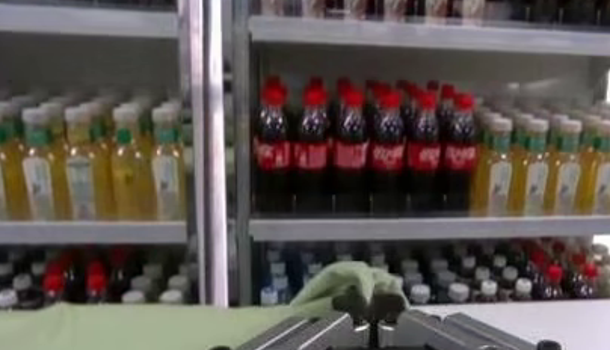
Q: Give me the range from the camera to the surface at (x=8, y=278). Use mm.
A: It's about 1047 millimeters away.
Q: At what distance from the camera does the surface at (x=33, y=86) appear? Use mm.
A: Depth: 1224 millimeters.
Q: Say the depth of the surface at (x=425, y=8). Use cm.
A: It's roughly 90.4 centimeters from the lens.
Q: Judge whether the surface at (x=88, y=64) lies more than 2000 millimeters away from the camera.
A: No.
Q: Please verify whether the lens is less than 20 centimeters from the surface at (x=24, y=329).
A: No.
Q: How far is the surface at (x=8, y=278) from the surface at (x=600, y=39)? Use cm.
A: Best guess: 123.4 centimeters.
